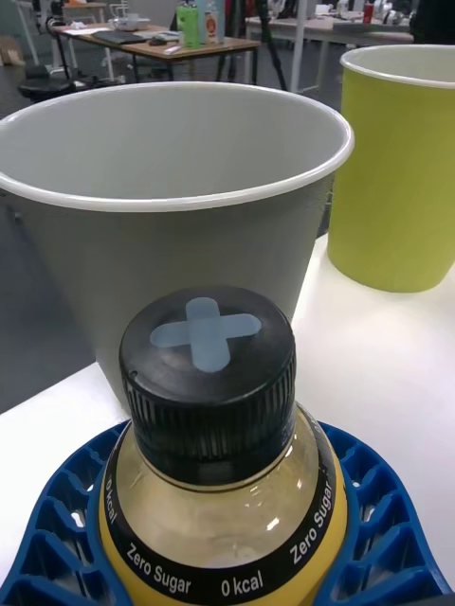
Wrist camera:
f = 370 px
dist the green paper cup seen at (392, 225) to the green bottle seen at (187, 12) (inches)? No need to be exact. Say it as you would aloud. Eighty-three inches
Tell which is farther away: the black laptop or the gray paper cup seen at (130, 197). The black laptop
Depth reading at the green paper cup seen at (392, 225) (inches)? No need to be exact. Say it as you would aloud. Sixteen inches
